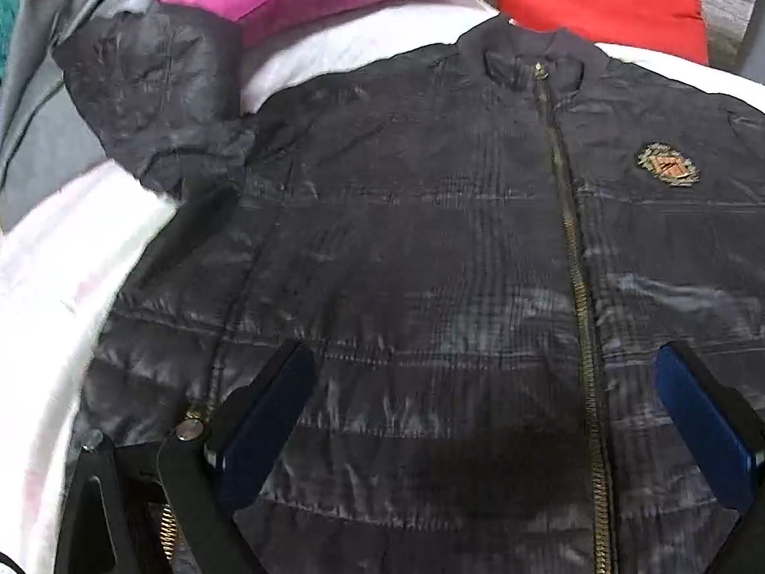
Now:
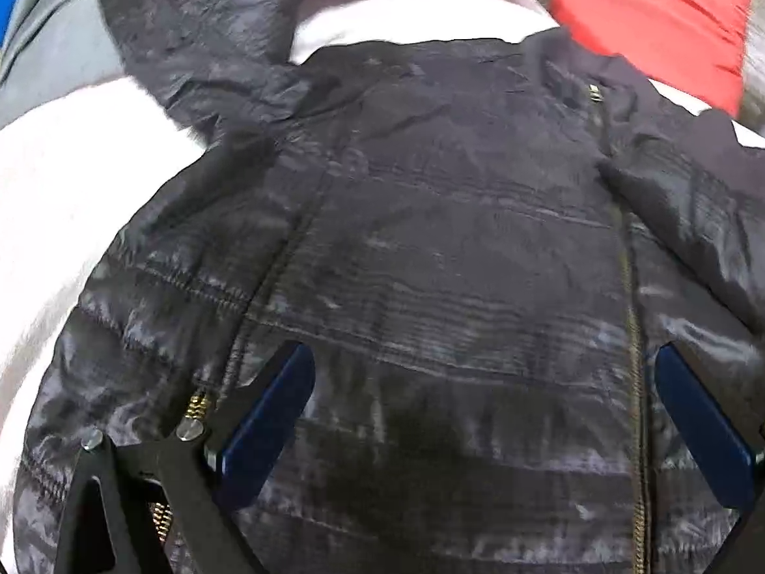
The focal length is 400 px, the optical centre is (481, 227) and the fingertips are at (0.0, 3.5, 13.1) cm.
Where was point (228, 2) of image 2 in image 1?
[177, 75]
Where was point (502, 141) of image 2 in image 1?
[443, 139]
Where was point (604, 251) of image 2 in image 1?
[546, 222]
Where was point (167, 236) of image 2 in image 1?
[155, 287]
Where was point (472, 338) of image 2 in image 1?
[412, 326]
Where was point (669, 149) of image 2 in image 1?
[619, 109]
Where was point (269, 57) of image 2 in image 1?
[219, 116]
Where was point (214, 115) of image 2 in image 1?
[180, 178]
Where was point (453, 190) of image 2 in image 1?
[394, 196]
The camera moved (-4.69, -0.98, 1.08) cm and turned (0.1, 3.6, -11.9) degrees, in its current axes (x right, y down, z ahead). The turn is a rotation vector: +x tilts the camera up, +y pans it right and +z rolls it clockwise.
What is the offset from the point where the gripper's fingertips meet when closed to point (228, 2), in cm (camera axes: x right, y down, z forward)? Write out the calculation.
In image 1: (177, 75)
Lens distortion: too large to triangulate
Depth: about 19.9 cm
Right of the camera: about -17.3 cm
Down from the camera: about -15.4 cm
Offset = (right, down, depth) - fingertips = (-17.3, -15.4, 19.9) - (0.0, 3.5, 13.1) = (-17.3, -18.9, 6.8) cm
Would the fingertips close on that exact spot? no
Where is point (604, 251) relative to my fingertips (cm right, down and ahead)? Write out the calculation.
In image 1: (546, 222)
Lens distortion: small
With the camera's turn undone = (546, 222) rotated by (-0.1, -3.6, 11.9) degrees = (520, 234)
Disparity in x = 520 - 604 = -84 px
Pixels from centre = 520 - 481 = 39 px
Depth = (focal length * move right - pixels from centre * move ahead) / disparity = (400 * (-4.69) - 39 * 1.08) / (-84) = (-1876 - 42.12) / (-84) = -1918.12 / (-84) = 22.8 cm
Right of the camera: about 7.3 cm
Down from the camera: about 1.4 cm
Offset = (right, down, depth) - fingertips = (7.3, 1.4, 22.8) - (0.0, 3.5, 13.1) = (7.3, -2.1, 9.7) cm
Would the fingertips close on that exact spot? no
